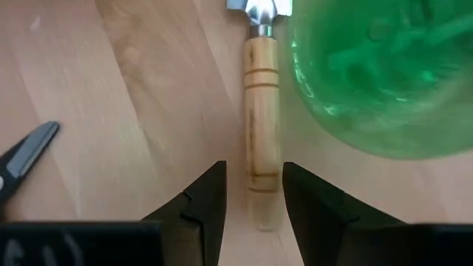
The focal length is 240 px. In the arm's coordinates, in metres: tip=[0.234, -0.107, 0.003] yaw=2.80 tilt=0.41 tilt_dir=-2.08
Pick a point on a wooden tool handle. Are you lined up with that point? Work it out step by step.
Wooden tool handle: pixel (263, 133)
Spot straight below the gripper: (257, 171)
Error right in the picture ≈ 0.003 m
Error up in the picture ≈ 0.018 m
Picture right, in the arm's axes = (cos(yaw), sin(yaw)) = (cos(2.80), sin(2.80)) = (-0.942, 0.335)
Picture up, in the arm's axes = (-sin(yaw), cos(yaw)) = (-0.335, -0.942)
Move = error right × picture right + error up × picture up = 0.003 × (-0.942, 0.335) + 0.018 × (-0.335, -0.942) = (-0.009, -0.016) m
New position = tip + move = (0.234, -0.107) + (-0.009, -0.016) = (0.225, -0.123) m
Distance to move = √((-0.009)² + (-0.016)²) = 0.018 m
Lined up (within 0.02 m)? 0.018 < 0.02, so yes
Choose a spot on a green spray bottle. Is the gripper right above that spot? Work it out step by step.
Green spray bottle: pixel (369, 66)
Spot straight below the gripper: (257, 171)
Error right in the picture ≈ 0.061 m
Error up in the picture ≈ 0.052 m
Picture right, in the arm's axes = (cos(yaw), sin(yaw)) = (cos(2.80), sin(2.80)) = (-0.942, 0.335)
Picture up, in the arm's axes = (-sin(yaw), cos(yaw)) = (-0.335, -0.942)
Move = error right × picture right + error up × picture up = 0.061 × (-0.942, 0.335) + 0.052 × (-0.335, -0.942) = (-0.075, -0.029) m
New position = tip + move = (0.234, -0.107) + (-0.075, -0.029) = (0.159, -0.136) m
Distance to move = √((-0.075)² + (-0.029)²) = 0.080 m
Lined up (within 0.02 m)? 0.080 ≥ 0.02, so no
